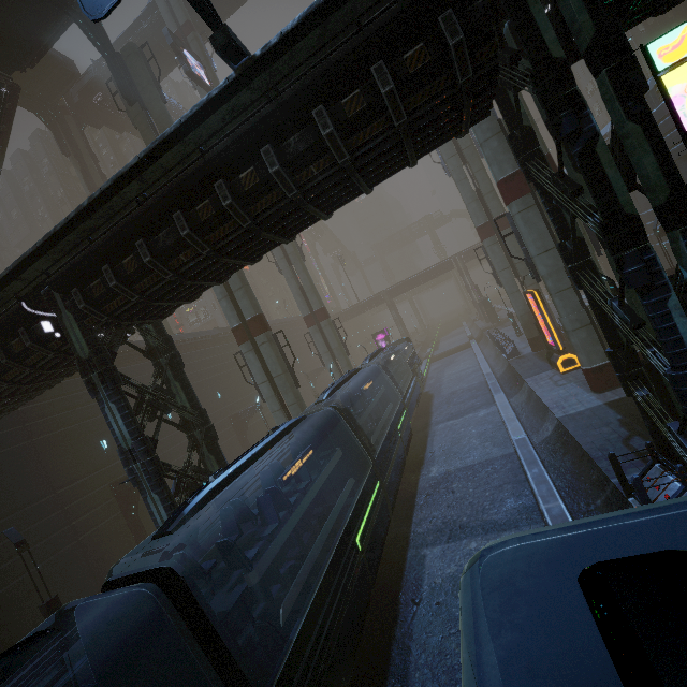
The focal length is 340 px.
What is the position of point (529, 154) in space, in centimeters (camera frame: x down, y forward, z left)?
(-468, 848, -460)

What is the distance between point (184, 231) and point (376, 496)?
10.2 m

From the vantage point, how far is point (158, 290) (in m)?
9.59

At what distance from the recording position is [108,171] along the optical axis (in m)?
55.8

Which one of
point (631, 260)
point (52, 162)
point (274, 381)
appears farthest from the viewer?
point (52, 162)

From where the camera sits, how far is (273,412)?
20.1m

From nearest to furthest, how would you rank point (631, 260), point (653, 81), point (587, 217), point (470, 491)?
point (631, 260) < point (587, 217) < point (470, 491) < point (653, 81)

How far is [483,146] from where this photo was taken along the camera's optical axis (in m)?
14.9

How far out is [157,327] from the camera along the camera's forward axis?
12664 millimetres

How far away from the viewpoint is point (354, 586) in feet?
29.0

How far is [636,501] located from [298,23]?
1270cm

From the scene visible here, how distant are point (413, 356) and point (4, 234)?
8381 cm

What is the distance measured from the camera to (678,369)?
616cm

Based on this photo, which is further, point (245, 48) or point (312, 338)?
point (312, 338)

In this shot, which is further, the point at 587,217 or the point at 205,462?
the point at 205,462

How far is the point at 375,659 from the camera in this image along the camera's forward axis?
8930 mm

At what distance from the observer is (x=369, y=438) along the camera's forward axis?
16109mm

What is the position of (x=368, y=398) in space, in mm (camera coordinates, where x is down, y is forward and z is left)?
(2839, 17641, -1295)

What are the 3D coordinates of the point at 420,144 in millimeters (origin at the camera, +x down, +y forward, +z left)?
(-4608, 7949, -1776)

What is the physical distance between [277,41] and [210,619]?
383 inches

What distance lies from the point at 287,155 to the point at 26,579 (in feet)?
74.1

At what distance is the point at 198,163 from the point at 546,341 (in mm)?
20873
